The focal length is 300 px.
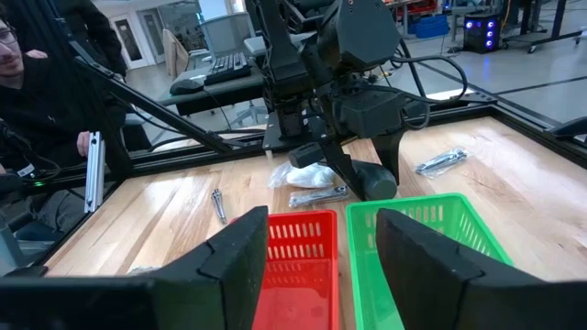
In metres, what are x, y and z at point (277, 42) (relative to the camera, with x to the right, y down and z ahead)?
(-0.026, -0.201, 0.483)

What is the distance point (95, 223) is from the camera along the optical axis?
0.480 meters

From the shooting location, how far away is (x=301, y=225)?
309 millimetres

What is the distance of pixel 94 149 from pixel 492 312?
64.6 centimetres

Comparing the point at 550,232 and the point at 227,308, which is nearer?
the point at 227,308

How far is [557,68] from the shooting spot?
3039 millimetres

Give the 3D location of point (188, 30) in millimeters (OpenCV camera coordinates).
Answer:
(-1406, -1810, 3957)

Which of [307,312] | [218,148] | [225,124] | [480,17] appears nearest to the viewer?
[307,312]

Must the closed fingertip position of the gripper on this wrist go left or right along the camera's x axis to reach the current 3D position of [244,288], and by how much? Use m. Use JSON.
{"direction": "left", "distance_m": 0.023}

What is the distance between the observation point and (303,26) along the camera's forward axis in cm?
32.1

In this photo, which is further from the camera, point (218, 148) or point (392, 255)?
point (218, 148)

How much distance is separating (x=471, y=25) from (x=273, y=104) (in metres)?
4.544

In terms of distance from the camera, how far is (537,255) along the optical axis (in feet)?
0.908

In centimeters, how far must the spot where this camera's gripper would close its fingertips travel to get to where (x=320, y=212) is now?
19.5

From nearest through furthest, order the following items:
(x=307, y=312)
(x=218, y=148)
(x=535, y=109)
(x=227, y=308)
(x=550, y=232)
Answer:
(x=227, y=308)
(x=307, y=312)
(x=550, y=232)
(x=218, y=148)
(x=535, y=109)

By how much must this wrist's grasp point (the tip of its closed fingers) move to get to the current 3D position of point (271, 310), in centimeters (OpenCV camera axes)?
(-3.1, 11.8, 17.0)

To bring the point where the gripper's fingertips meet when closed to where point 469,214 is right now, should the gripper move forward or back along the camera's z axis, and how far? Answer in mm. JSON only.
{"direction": "forward", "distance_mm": 157}

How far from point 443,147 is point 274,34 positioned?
0.329 m

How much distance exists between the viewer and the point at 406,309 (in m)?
0.083

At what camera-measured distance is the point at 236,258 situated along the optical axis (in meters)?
0.068

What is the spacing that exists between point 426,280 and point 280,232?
0.252 meters

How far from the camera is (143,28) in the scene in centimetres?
410.6

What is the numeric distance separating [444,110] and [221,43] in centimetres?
307.3

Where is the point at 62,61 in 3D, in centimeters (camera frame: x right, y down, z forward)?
(-39.0, -17.6, 49.8)

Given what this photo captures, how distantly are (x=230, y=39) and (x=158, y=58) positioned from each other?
1662 mm

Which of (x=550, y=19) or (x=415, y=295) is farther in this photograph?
(x=550, y=19)

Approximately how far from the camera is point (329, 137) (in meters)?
0.368
